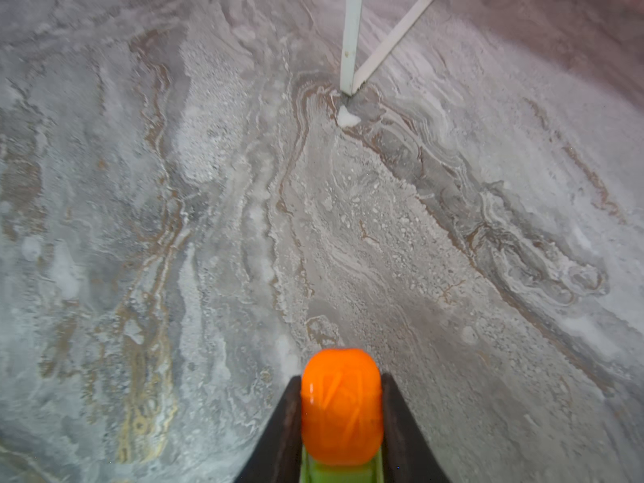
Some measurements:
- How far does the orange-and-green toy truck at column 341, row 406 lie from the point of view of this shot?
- 7.9 cm.
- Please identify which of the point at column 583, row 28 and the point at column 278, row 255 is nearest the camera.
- The point at column 278, row 255.
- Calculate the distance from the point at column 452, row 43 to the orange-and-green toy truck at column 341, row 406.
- 30.9 cm.
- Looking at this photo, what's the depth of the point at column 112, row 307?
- 17.8 cm.
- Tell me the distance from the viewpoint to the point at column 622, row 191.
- 20.2 cm.
